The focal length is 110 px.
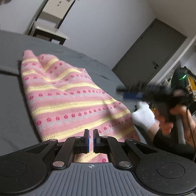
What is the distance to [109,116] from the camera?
10.66 inches

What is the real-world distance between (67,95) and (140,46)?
2547mm

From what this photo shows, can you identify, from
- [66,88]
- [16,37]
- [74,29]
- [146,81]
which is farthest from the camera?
[146,81]

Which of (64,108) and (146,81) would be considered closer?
(64,108)

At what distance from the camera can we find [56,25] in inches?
48.50

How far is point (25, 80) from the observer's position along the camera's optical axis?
0.593 feet

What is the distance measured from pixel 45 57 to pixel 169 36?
267.3cm

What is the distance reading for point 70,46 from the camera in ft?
5.449

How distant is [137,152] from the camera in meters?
0.071

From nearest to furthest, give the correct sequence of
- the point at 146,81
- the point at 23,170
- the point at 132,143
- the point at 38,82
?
1. the point at 23,170
2. the point at 132,143
3. the point at 38,82
4. the point at 146,81

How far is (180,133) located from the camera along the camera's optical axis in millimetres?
212

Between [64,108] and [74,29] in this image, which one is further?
[74,29]

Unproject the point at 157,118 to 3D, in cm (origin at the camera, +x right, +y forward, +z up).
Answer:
(15.5, 25.8, -5.0)

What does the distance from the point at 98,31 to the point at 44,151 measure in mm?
1997

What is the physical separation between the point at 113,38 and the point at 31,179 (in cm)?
228.5

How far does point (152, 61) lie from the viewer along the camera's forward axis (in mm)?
2091

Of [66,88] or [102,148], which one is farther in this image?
[66,88]

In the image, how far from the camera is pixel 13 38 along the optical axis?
0.268 meters

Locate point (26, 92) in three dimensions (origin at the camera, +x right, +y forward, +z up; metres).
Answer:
(-0.125, 0.170, 0.011)

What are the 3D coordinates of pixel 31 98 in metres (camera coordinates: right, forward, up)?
(-0.111, 0.167, 0.001)

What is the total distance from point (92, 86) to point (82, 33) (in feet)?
5.432

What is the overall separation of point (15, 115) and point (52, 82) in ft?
0.389

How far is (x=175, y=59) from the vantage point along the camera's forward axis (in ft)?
6.030
